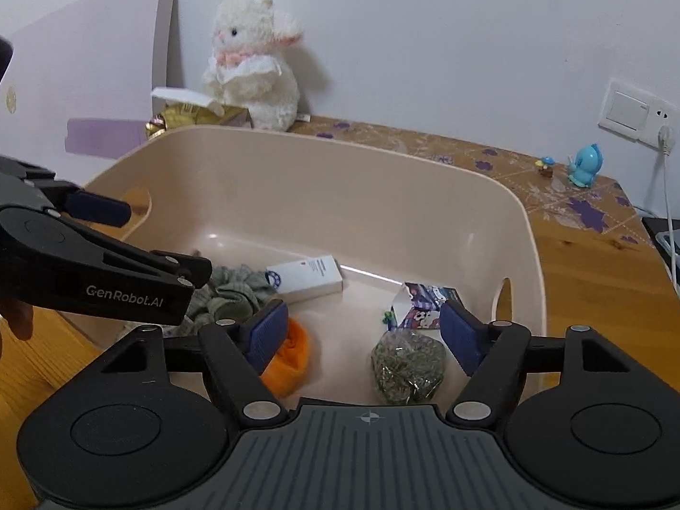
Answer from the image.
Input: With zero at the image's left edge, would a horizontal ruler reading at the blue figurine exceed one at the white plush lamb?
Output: yes
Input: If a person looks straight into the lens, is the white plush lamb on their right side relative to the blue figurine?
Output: yes
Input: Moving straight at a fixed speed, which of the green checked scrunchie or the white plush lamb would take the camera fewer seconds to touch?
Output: the green checked scrunchie
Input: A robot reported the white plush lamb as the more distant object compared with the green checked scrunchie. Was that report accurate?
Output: yes
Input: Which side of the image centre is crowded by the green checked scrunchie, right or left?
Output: left
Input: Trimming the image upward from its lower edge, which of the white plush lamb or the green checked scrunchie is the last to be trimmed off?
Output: the white plush lamb
